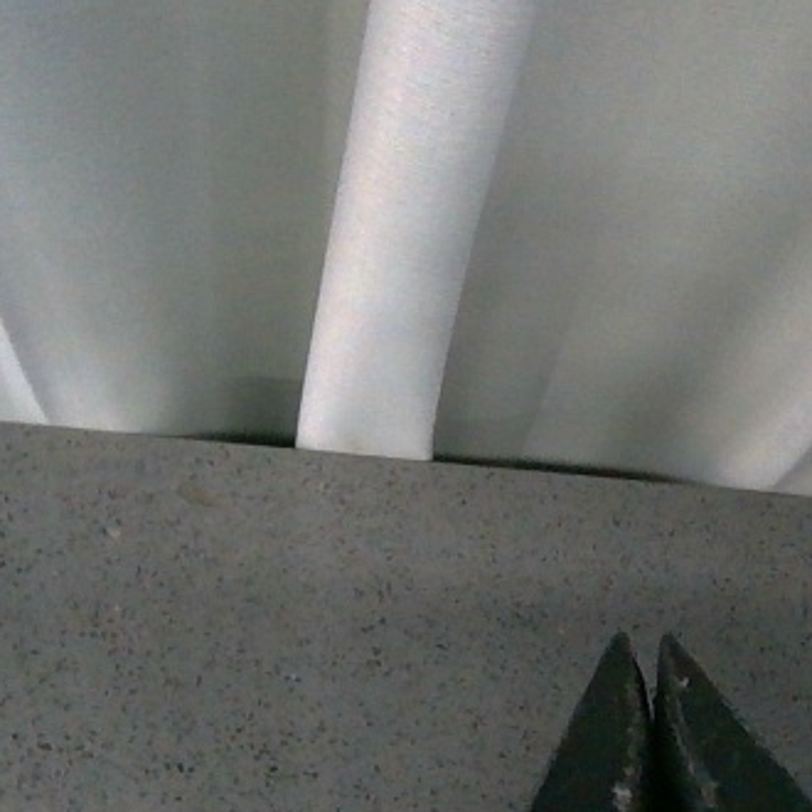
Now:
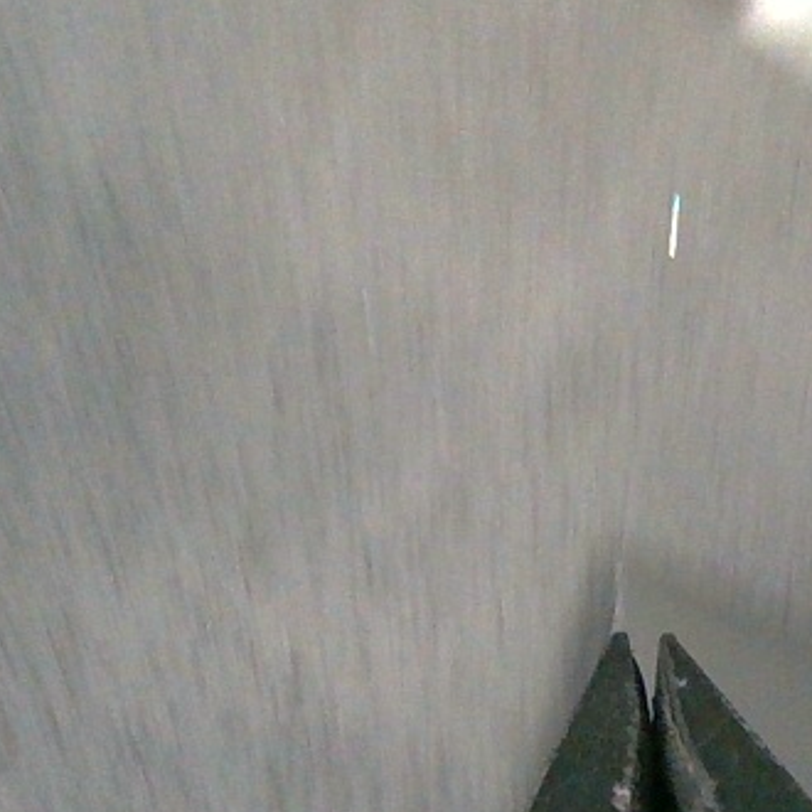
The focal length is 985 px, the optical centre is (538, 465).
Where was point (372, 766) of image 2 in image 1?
out of view
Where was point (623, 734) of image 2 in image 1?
on the gripper
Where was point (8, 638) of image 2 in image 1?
out of view
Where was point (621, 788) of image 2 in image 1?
on the gripper
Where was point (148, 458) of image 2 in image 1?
out of view
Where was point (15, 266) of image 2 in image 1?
out of view
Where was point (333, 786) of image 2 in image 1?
out of view
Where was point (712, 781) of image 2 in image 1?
on the gripper
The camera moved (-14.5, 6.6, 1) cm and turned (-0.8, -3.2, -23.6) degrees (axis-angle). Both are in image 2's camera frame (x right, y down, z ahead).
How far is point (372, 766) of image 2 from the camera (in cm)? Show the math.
Match in image 1: out of view, so can't triangulate
Depth ≈ 23.2 cm
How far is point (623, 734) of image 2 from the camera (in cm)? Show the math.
Match in image 1: it moves with the camera, so can't triangulate
Depth ≈ 8.1 cm
